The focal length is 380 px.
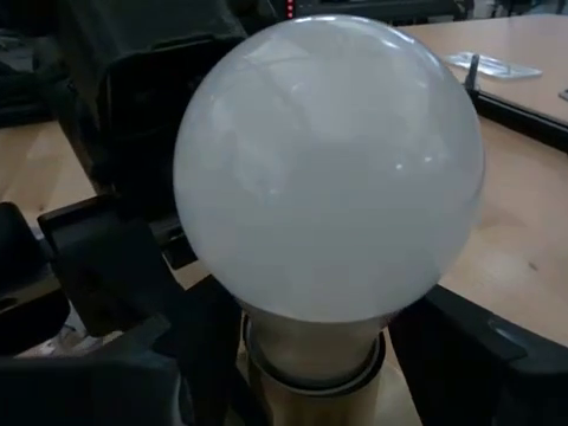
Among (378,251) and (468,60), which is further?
(468,60)

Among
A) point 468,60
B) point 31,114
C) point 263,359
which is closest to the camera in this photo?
point 263,359

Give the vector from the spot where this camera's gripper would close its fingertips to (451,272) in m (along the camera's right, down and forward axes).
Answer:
(0.096, 0.018, 0.133)

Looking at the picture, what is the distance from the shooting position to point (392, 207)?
5.8 centimetres

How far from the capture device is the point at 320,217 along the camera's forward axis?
58mm

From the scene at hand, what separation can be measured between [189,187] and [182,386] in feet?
0.11

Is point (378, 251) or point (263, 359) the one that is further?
point (263, 359)

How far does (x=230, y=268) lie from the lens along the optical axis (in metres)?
0.06

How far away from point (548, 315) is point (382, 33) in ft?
0.70

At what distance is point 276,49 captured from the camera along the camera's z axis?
0.06 meters

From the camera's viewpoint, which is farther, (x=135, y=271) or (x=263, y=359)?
(x=135, y=271)

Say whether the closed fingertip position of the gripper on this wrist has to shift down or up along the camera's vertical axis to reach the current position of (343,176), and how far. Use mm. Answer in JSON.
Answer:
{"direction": "up", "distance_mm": 24}

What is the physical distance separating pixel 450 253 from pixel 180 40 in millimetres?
86

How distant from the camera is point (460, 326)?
69 millimetres

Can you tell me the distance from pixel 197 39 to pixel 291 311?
0.08 meters

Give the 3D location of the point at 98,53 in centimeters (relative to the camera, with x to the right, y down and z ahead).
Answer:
(-4.8, -4.1, 9.9)

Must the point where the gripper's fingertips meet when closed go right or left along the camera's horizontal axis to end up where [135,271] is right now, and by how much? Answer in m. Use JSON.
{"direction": "left", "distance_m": 0.055}

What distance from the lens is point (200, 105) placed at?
0.07m

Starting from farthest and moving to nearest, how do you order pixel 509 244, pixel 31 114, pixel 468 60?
pixel 468 60 → pixel 31 114 → pixel 509 244

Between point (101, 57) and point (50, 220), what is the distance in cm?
5.4

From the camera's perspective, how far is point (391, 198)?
58 mm

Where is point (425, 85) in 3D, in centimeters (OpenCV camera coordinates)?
(2.2, -2.0, 6.1)

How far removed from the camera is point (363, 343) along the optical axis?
0.08 m

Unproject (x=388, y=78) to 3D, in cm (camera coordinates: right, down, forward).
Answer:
(1.6, -2.1, 6.0)

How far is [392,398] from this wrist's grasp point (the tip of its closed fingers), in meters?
0.10

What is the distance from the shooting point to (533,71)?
24.48 inches

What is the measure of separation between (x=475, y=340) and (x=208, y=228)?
48mm
